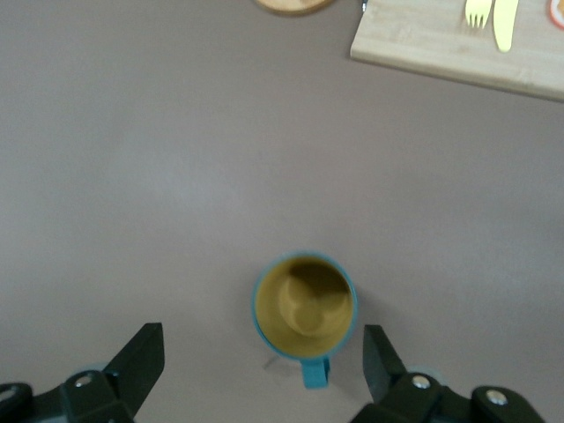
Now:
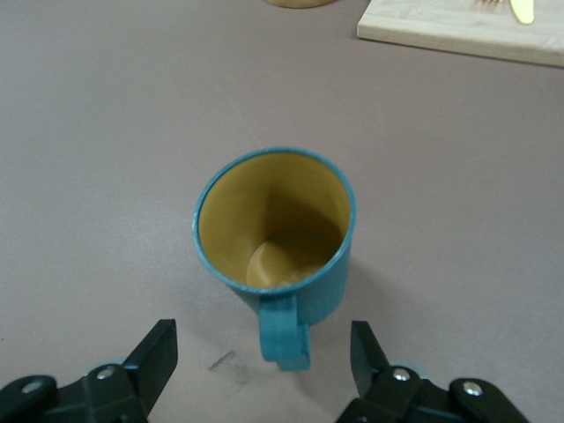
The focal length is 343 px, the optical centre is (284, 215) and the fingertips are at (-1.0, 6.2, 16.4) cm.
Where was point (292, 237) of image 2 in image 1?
[309, 272]
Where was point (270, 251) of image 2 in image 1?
[294, 284]
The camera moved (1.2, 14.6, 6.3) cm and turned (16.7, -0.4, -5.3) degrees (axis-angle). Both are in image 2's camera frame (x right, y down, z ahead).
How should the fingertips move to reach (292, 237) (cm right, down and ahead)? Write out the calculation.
Match in image 1: (309, 272)
Lens distortion: small
Corrected for the turn = (309, 272) rotated by (-16.7, 0.4, 5.3) degrees = (303, 386)
Disparity in y = 386 - 237 = 149 px
Pixels from centre = 386 - 215 = 171 px
Depth = (focal length · move down - pixels from centre · move ahead) / disparity = (343 · 14.6 - 171 · 6.3) / 149 = (5007.8 - 1077.3) / 149 = 3930.5 / 149 = 26.4 cm
Right of the camera = (x - centre x) · depth / focal length = (292 - 284) · 26.4 / 343 = 0.6 cm
Down from the camera = (y - centre y) · depth / focal length = (237 - 215) · 26.4 / 343 = 1.7 cm
Offset = (right, down, depth) - fingertips = (0.6, 1.7, 26.4) - (-1.0, 6.2, 16.4) = (1.6, -4.5, 10.0) cm
Would the fingertips close on that exact spot? no
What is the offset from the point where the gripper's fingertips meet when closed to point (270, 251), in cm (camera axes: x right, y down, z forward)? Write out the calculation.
Match in image 1: (294, 284)
Lens distortion: small
Corrected for the turn = (294, 284) rotated by (-16.7, 0.4, 5.3) degrees = (286, 399)
Disparity in y = 399 - 251 = 148 px
Pixels from centre = 399 - 215 = 184 px
Depth = (focal length · move down - pixels from centre · move ahead) / disparity = (343 · 14.6 - 184 · 6.3) / 148 = (5007.8 - 1159.2) / 148 = 3848.6 / 148 = 26.0 cm
Right of the camera = (x - centre x) · depth / focal length = (270 - 284) · 26.0 / 343 = -1.1 cm
Down from the camera = (y - centre y) · depth / focal length = (251 - 215) · 26.0 / 343 = 2.7 cm
Offset = (right, down, depth) - fingertips = (-1.1, 2.7, 26.0) - (-1.0, 6.2, 16.4) = (-0.1, -3.5, 9.6) cm
Would the fingertips close on that exact spot? no
